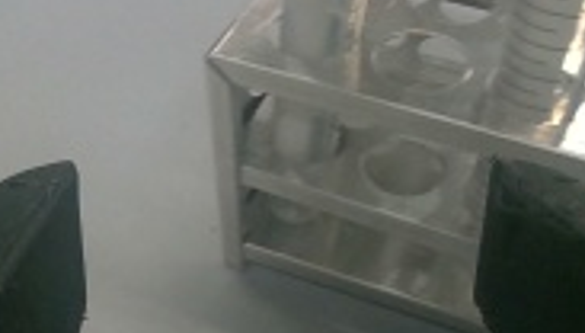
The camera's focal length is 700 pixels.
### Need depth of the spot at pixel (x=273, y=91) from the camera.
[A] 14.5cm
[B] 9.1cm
A

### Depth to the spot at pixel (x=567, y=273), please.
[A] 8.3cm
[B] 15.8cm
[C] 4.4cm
A

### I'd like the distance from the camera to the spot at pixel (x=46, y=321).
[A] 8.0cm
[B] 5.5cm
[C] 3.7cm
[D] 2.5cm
A

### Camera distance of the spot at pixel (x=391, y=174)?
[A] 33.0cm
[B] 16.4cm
B

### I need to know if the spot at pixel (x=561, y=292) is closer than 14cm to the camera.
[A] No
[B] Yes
B

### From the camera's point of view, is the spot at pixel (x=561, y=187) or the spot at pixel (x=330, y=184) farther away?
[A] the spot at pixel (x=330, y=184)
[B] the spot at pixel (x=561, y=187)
A

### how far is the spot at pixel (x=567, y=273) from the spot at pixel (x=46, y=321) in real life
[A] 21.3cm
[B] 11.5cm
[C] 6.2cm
C

